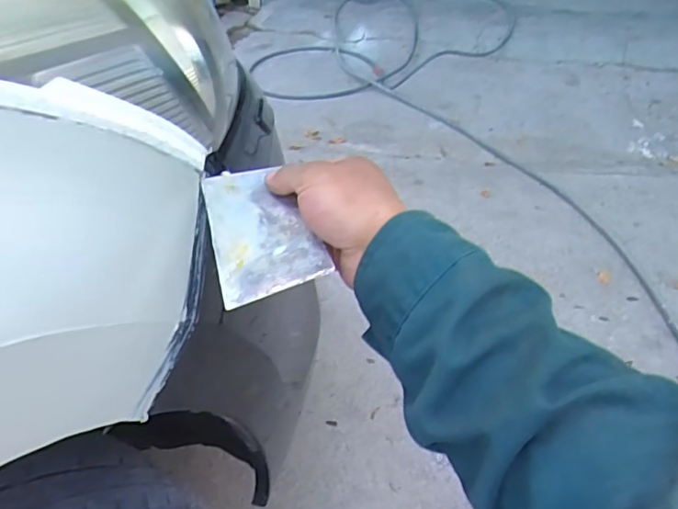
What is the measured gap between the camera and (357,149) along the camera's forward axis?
1.763 meters

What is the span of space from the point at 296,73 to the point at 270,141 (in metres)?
1.547

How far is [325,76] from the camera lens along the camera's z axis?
2235 millimetres

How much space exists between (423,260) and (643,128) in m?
1.817

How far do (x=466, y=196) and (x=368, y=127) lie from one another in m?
0.527

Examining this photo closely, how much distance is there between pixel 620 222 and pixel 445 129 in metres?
0.701

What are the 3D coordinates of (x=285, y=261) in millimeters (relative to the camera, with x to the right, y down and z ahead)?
(-36, 5, 355)

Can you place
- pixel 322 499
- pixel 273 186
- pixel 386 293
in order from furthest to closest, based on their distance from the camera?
pixel 322 499 → pixel 273 186 → pixel 386 293

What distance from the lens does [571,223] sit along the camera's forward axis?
1.402m

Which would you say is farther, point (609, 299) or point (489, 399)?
point (609, 299)

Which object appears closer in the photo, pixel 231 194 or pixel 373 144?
pixel 231 194

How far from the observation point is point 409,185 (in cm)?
155.9

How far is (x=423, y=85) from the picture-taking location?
2066 mm

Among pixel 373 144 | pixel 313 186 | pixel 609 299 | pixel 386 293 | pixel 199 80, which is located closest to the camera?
pixel 386 293

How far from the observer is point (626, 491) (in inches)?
8.91

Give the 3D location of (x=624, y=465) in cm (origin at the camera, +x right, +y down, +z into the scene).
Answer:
(12.5, 9.2, 23.2)

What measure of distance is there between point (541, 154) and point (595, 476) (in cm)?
161.8

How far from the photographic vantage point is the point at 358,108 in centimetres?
201.8

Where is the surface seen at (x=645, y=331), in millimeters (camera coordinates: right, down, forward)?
(625, 156, 1080)

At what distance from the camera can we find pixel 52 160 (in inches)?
12.47

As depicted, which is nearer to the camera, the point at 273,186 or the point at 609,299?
the point at 273,186

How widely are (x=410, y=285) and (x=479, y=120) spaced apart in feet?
5.705

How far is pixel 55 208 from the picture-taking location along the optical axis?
316mm
